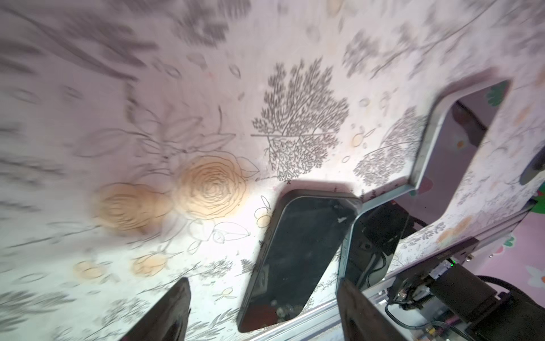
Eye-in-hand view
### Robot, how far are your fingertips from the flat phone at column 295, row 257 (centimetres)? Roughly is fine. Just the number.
6

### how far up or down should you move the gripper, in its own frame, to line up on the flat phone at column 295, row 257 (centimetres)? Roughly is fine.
down 3

